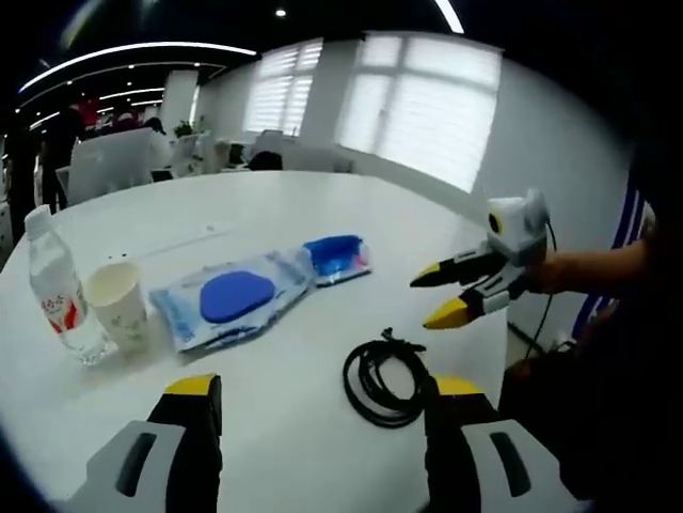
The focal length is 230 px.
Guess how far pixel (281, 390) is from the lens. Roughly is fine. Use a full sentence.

Measured from the camera, pixel (281, 390) is 22 centimetres away.

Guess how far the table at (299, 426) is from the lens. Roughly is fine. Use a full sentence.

Measured from the camera, the table at (299, 426) is 19 centimetres away.

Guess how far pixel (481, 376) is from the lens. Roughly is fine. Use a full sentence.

Measured from the camera, pixel (481, 376) is 25 centimetres away.

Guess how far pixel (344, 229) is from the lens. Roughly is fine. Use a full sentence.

Measured from the camera, pixel (344, 229) is 59 centimetres away.

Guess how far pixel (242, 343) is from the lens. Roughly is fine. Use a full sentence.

Measured from the camera, pixel (242, 343) is 27 centimetres away.

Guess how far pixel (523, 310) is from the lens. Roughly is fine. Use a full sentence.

Measured from the camera, pixel (523, 310) is 133 centimetres away.

